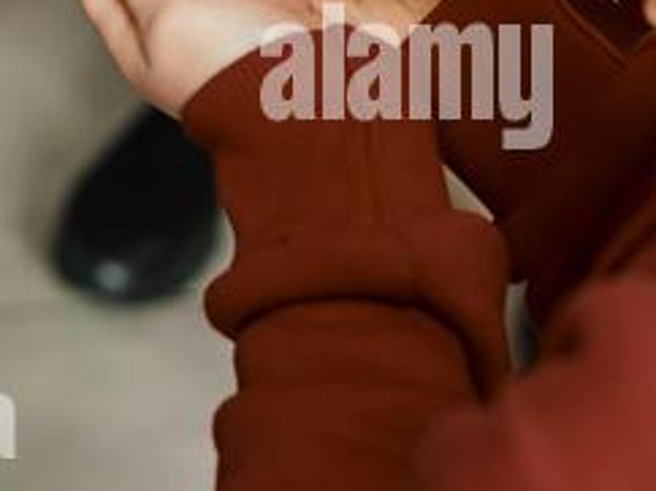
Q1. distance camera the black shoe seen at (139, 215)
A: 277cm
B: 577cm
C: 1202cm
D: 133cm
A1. D

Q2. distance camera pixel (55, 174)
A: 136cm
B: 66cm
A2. A

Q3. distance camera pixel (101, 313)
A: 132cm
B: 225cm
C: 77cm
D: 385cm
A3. A

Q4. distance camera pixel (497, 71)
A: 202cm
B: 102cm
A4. B

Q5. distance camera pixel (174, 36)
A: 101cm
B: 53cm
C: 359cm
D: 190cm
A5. A

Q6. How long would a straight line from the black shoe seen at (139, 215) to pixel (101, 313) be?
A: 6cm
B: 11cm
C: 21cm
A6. A

